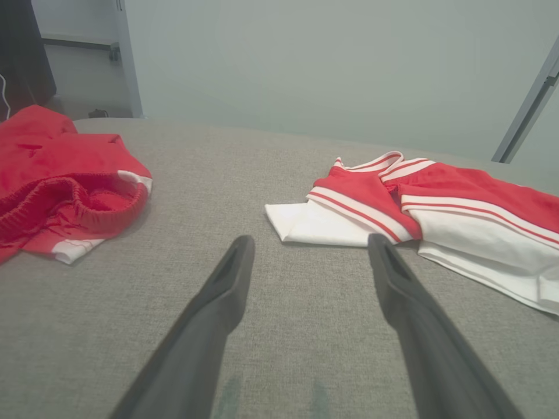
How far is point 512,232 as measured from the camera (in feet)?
0.691

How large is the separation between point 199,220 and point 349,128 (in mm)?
613

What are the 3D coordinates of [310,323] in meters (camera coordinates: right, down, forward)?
(0.020, 0.076, 0.185)

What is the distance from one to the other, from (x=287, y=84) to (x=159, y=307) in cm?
64.7

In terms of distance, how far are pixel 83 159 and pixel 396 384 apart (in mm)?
305

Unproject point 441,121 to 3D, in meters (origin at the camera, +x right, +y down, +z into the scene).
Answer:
(0.432, -0.237, 0.725)

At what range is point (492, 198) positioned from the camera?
22.9 cm

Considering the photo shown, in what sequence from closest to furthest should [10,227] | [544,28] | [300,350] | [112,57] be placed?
[300,350], [10,227], [544,28], [112,57]

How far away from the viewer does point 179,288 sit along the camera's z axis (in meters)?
0.200

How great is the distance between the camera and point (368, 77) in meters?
0.683

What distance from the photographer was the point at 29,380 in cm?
15.6

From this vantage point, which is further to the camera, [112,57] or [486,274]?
[112,57]

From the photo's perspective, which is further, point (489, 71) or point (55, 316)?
point (489, 71)

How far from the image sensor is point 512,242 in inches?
8.17

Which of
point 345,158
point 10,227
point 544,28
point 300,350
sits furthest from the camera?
point 544,28

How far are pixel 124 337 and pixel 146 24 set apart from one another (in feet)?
2.368

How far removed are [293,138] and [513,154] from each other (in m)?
0.737

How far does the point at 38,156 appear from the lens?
0.275 meters

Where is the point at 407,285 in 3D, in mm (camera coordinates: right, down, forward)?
(36, 21, 75)

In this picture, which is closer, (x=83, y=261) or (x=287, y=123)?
(x=83, y=261)

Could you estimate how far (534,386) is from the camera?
0.156 meters

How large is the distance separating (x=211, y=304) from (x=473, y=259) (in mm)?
239

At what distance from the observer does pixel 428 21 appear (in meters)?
0.601
